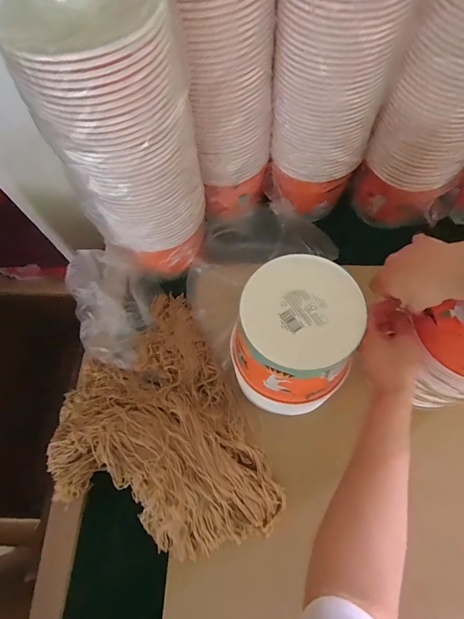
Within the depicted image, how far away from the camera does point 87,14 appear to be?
0.325 meters

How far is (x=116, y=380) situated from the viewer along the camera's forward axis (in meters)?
0.580

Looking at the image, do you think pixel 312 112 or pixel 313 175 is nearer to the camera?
pixel 312 112

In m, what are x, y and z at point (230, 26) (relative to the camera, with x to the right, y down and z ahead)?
(-0.001, -0.315, 0.391)

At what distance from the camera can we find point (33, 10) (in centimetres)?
30.6

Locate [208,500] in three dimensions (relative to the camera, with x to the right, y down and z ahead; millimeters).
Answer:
(-33, 274, 502)

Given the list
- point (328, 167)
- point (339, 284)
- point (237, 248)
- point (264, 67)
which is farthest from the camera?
point (237, 248)

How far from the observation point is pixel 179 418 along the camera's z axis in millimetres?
523

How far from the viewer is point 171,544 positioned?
509mm

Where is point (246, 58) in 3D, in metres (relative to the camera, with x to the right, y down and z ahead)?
(0.018, -0.306, 0.427)

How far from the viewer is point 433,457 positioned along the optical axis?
60.1 cm

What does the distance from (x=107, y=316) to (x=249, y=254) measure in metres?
0.275

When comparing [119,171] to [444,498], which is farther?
[444,498]

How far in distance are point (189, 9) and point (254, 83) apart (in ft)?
0.406

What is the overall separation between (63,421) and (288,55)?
635 mm

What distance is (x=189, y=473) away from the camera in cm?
50.0

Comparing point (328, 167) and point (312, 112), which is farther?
point (328, 167)

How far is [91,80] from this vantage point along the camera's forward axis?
0.317m

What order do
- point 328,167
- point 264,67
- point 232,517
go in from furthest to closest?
point 328,167, point 232,517, point 264,67

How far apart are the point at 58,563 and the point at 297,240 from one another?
2.030 feet

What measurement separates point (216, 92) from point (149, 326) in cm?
37.9

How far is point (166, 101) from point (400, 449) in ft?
1.460

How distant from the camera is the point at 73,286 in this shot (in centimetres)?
63.1
